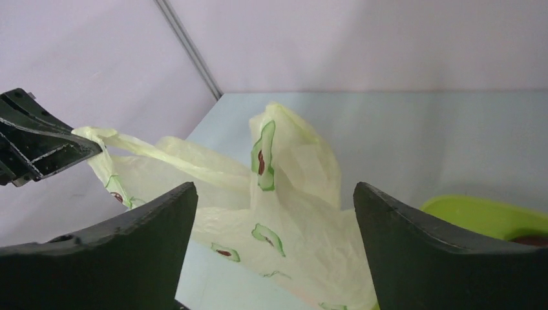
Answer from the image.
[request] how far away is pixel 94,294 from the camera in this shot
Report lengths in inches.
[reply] I'd estimate 2.6 inches.
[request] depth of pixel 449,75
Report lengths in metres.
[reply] 0.688 metres, roughly.
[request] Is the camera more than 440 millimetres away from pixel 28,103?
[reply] no
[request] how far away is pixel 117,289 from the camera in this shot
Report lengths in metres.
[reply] Around 0.076 metres.
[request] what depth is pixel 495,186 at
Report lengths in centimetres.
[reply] Maybe 51.0 centimetres.
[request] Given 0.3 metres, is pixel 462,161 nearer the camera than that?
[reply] no
